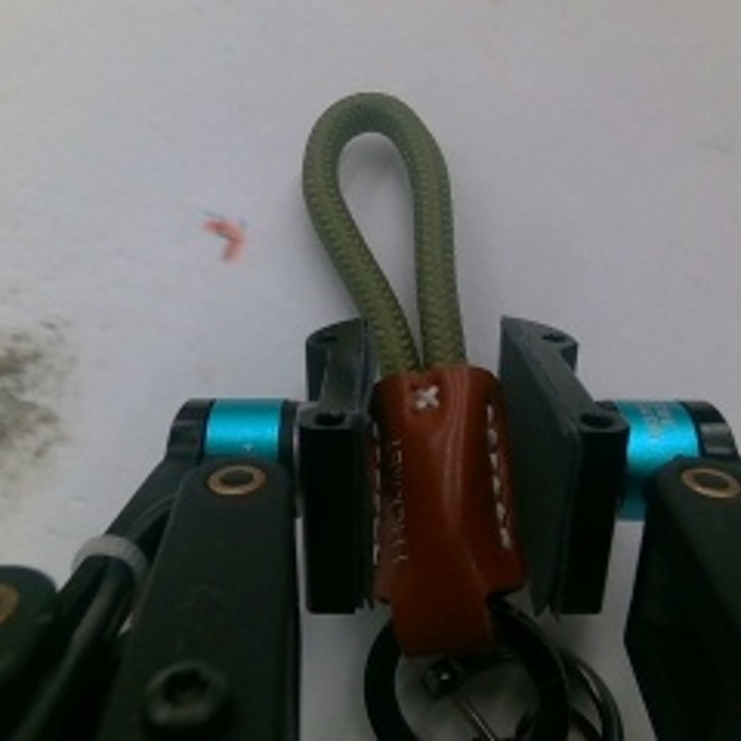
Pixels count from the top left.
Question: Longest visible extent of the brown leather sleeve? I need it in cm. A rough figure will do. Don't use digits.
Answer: four centimetres

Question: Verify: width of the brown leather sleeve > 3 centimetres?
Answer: no

